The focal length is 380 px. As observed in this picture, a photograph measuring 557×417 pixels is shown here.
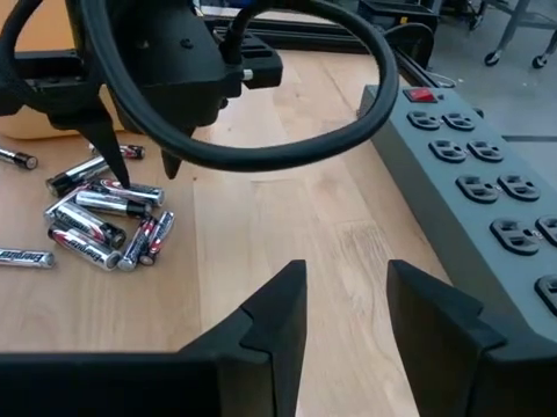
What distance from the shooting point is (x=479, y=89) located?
2.640 m

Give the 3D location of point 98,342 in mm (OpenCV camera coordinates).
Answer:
(-96, 72, 209)

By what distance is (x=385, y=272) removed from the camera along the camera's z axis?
260 millimetres

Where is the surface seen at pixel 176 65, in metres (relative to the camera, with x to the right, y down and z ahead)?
(-0.045, -0.064, 0.173)

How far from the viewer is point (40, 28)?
38.0 centimetres

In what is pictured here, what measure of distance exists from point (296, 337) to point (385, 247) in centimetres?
21.3

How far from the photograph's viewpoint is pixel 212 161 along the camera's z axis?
0.348 feet

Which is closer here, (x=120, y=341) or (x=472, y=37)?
(x=120, y=341)

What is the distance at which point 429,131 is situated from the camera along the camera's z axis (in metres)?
0.336

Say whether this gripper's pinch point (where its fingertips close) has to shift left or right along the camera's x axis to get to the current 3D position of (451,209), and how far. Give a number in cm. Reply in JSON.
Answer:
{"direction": "right", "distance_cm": 10.3}

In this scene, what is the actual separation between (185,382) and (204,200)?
26.8cm

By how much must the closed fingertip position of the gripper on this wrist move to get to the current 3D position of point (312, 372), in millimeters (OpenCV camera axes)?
(-1, 71, 97)

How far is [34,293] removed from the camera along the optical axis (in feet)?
0.746

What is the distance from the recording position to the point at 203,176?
0.319 meters

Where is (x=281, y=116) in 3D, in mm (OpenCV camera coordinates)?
(4, -99, 407)

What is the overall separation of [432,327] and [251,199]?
0.240 m

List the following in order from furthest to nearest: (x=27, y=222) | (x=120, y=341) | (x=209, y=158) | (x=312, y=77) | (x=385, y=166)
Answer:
(x=312, y=77) → (x=385, y=166) → (x=27, y=222) → (x=120, y=341) → (x=209, y=158)

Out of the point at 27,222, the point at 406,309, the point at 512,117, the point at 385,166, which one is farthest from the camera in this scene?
the point at 512,117

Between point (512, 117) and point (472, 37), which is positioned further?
point (472, 37)

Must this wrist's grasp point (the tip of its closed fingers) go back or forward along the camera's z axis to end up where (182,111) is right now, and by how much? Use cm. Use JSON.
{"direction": "forward", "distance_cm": 7.6}

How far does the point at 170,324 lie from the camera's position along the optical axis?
0.720 ft

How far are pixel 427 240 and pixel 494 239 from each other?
5.6 cm

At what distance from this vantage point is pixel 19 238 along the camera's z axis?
256mm

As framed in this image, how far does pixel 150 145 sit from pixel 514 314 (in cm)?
30.9

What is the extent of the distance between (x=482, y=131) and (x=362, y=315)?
0.756 ft

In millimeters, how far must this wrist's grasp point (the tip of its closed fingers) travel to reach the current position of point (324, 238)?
174
